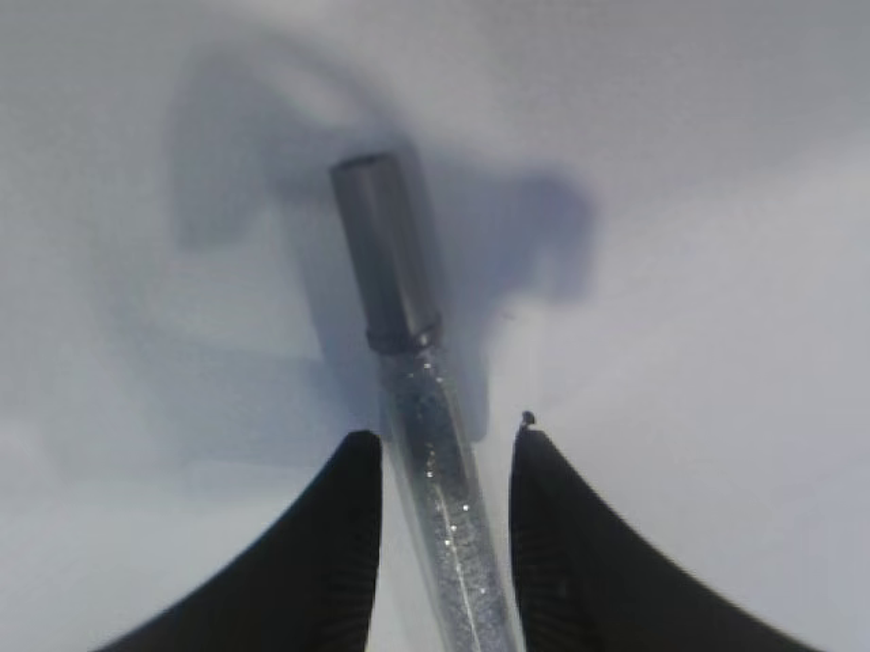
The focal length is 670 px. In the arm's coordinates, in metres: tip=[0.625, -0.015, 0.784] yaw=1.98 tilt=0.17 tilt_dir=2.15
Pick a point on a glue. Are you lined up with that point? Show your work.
Glue: at (423, 448)
Going straight down, the gripper lands at: (440, 452)
Gap right in the image ≈ -0.003 m
Gap up in the image ≈ 0.001 m
Image right, in the arm's axes = (cos(yaw), sin(yaw)) = (cos(1.98), sin(1.98)) = (-0.398, 0.917)
Image up, in the arm's axes = (-sin(yaw), cos(yaw)) = (-0.917, -0.398)
Move = gap right × image right + gap up × image up = -0.003 × (-0.398, 0.917) + 0.001 × (-0.917, -0.398) = (0.000, -0.003) m
Goal = tip + move = (0.625, -0.015) + (0.000, -0.003) = (0.625, -0.018) m
Distance to move = √(0.000² + (-0.003)²) = 0.003 m
Lined up (within 0.02 m)? 0.003 < 0.02, so yes
